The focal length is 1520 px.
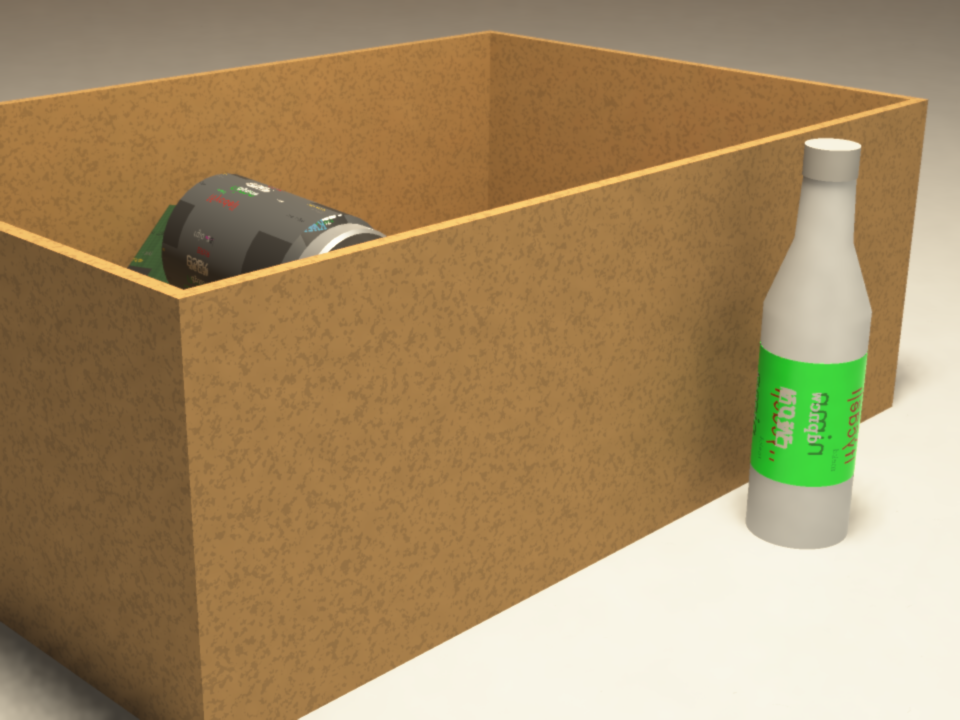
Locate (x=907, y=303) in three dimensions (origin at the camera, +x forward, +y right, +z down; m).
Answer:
(1.304, 0.366, -0.048)

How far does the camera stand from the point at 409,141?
3.999ft

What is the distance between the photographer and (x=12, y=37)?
2.576 metres

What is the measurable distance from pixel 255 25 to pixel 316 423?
7.163 feet

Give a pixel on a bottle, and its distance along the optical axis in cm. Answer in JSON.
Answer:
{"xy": [812, 365], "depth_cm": 84.0}

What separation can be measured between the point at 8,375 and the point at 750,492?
427mm

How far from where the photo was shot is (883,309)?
1037mm

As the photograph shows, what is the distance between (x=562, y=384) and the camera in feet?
2.613

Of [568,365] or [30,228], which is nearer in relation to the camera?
[568,365]

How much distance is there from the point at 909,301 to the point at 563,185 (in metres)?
0.322

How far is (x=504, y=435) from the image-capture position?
0.772m

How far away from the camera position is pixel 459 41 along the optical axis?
4.038 ft

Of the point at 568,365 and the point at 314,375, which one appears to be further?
the point at 568,365

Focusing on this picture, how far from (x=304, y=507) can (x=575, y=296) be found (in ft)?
0.631

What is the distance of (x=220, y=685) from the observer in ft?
2.204

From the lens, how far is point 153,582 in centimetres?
67.1

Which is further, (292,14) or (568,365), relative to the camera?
(292,14)

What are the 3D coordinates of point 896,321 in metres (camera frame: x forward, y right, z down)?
(1.056, 0.289, -0.027)
